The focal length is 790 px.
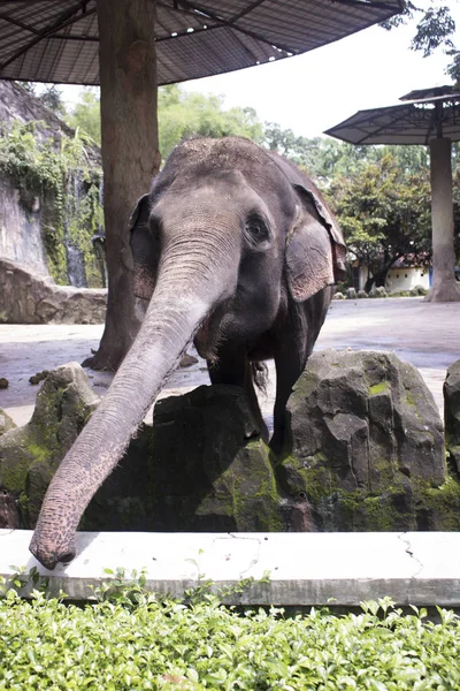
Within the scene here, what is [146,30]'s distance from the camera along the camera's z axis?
7.20 metres

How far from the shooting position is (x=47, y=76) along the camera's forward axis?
10.8m

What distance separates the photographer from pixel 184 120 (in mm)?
39938

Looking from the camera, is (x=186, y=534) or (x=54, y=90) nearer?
(x=186, y=534)

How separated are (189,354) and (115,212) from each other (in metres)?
2.04

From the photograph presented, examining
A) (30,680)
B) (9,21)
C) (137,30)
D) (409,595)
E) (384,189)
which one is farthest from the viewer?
(384,189)

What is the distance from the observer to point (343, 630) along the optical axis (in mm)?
1939

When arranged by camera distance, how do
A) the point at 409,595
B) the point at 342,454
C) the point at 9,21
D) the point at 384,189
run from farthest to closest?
the point at 384,189, the point at 9,21, the point at 342,454, the point at 409,595

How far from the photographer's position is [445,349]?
8930 mm

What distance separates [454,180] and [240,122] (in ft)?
59.2

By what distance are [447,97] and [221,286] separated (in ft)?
52.8

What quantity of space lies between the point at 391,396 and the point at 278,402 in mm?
819

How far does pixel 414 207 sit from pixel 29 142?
14.5m

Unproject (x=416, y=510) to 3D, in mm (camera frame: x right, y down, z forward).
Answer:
(689, 609, 2902)

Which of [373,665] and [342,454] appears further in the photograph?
[342,454]

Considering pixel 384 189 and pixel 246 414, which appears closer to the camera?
pixel 246 414

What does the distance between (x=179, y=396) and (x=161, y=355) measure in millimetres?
771

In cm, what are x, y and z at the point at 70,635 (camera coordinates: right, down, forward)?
(-39, 71, 194)

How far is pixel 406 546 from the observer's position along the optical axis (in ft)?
7.59

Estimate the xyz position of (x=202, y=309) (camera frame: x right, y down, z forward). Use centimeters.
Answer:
(-9, -12, 270)

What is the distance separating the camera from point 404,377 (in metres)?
3.09

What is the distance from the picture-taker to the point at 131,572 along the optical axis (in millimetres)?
2180

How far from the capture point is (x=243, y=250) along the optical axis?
10.2 ft
